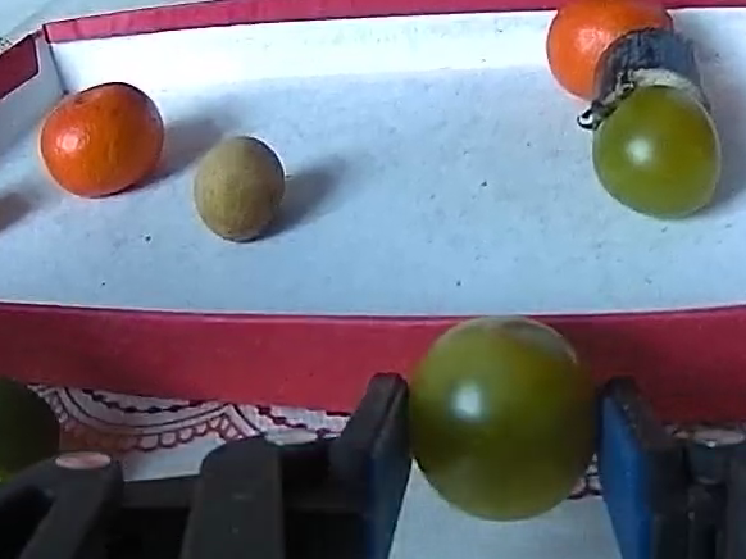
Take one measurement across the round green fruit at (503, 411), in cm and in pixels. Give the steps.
Actual size ~ 2.9 cm
Edge pixels: (503, 319), (503, 521)
Size in pixels = 521 - 319 = 202 px
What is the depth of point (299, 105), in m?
0.348
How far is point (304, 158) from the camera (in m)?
0.313
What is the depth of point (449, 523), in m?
0.177
